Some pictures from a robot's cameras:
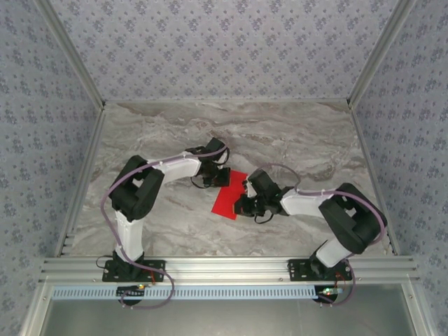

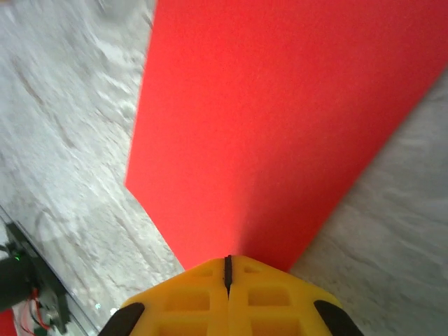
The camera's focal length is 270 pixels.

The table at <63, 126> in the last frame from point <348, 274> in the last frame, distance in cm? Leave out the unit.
19.7
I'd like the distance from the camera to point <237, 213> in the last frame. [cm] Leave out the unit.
10.3
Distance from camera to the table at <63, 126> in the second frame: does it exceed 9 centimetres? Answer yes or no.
Yes
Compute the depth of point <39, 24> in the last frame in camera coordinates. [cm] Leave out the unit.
17.8
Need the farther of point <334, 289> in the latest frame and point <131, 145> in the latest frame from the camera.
point <131, 145> in the latest frame
